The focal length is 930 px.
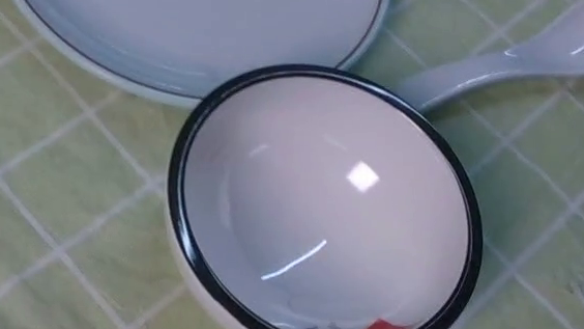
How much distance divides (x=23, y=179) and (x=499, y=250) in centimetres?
19.8

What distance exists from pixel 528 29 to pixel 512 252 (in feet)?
0.407

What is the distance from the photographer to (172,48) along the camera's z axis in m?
0.394

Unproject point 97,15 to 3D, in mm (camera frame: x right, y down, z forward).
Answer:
(-82, -63, 388)

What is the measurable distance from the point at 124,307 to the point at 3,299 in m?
0.044

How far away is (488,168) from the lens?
42.2 cm

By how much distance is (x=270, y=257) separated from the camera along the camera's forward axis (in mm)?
341

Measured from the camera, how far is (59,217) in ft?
1.147

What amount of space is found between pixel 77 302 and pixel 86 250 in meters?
0.021

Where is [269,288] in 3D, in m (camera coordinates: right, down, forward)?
(-0.008, 0.043, 0.326)

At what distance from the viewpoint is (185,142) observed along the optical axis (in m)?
0.321

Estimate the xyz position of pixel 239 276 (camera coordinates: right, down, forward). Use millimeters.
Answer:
(-18, 38, 315)

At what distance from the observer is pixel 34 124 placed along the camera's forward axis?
0.365 meters

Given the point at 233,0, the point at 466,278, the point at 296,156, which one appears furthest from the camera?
the point at 233,0

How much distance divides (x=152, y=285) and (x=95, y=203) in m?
0.039

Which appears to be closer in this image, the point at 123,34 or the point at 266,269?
the point at 266,269

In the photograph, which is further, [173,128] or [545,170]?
[545,170]

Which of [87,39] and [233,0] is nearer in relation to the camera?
[87,39]

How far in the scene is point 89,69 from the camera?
0.364 meters

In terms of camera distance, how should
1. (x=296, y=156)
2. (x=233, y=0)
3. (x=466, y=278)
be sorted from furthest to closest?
(x=233, y=0), (x=296, y=156), (x=466, y=278)

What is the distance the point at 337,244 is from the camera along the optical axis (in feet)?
1.167

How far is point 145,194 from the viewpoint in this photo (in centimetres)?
36.5

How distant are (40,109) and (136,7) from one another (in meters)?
0.064
